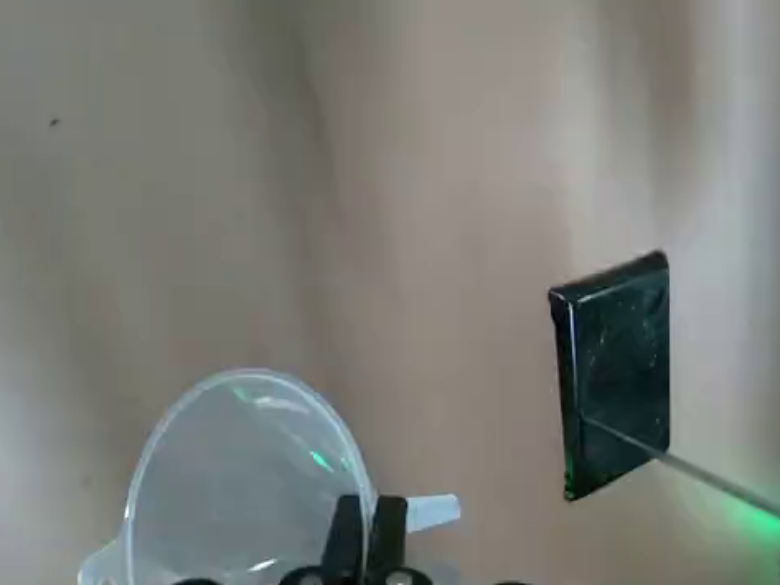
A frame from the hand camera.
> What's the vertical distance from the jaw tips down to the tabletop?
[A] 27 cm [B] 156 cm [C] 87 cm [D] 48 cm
A
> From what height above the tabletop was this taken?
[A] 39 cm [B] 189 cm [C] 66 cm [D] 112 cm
A
